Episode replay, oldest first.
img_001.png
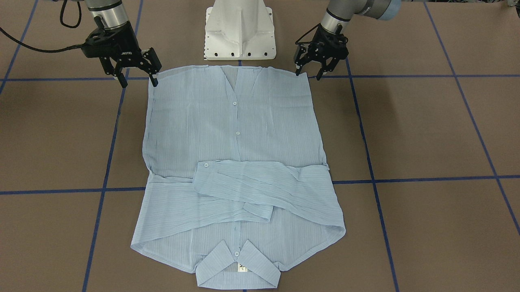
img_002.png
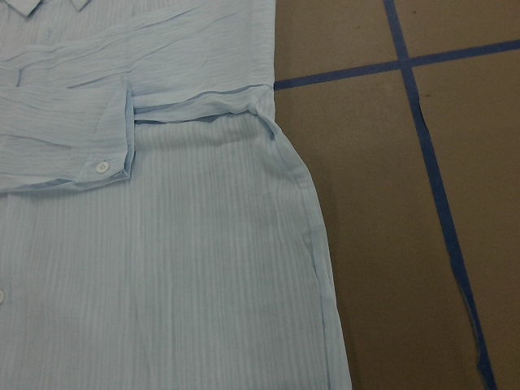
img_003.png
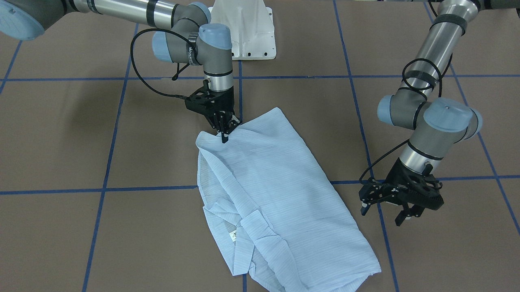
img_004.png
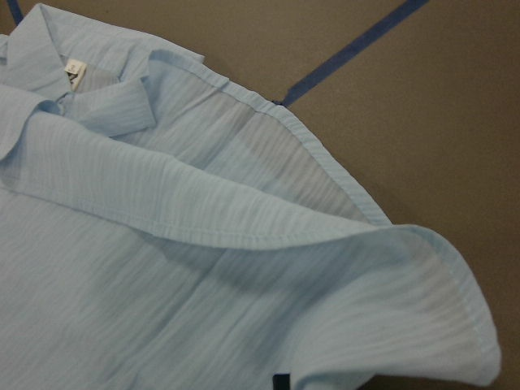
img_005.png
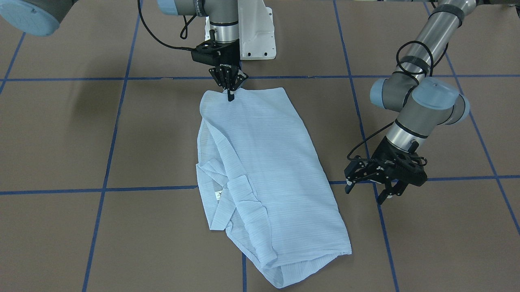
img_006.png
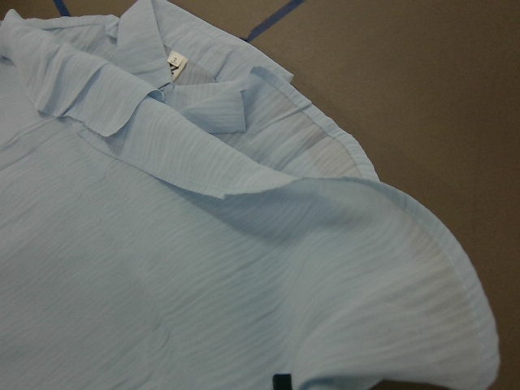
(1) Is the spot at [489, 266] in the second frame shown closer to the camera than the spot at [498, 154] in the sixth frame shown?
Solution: no
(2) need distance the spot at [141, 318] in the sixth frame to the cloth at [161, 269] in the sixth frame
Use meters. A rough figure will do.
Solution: 0.04m
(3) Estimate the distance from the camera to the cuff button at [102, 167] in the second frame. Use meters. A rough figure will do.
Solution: 0.36m
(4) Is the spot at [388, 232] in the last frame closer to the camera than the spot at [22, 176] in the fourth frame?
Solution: yes
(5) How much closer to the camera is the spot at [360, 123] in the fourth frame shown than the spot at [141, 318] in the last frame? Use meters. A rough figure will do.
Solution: 0.05m
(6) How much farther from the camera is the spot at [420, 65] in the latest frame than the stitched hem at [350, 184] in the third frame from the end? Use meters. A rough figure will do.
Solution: 0.08m
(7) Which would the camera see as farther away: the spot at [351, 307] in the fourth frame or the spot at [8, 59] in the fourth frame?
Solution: the spot at [8, 59] in the fourth frame
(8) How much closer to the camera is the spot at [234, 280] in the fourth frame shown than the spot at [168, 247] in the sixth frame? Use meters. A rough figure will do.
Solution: 0.08m
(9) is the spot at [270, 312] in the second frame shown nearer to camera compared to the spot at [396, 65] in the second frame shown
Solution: yes
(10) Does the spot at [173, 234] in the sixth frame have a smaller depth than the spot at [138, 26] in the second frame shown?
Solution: yes
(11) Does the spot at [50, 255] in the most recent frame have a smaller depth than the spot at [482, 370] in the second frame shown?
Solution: no
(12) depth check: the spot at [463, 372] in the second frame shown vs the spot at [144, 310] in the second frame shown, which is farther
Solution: the spot at [144, 310] in the second frame shown
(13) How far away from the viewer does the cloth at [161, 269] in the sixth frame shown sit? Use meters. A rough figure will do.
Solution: 0.26m
